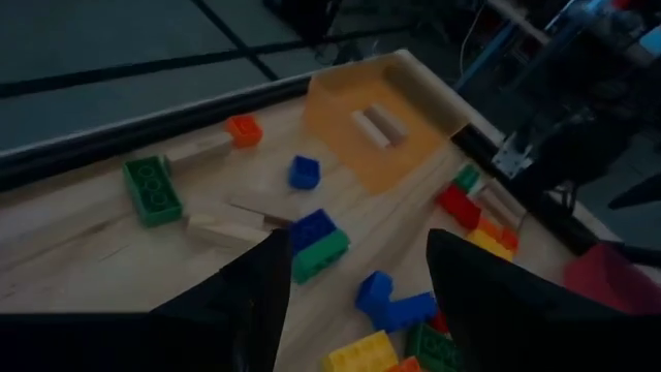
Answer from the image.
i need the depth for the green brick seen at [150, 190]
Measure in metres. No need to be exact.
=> 0.30
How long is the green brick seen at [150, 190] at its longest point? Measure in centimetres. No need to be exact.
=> 7
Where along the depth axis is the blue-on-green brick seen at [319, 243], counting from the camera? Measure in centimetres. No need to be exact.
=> 33
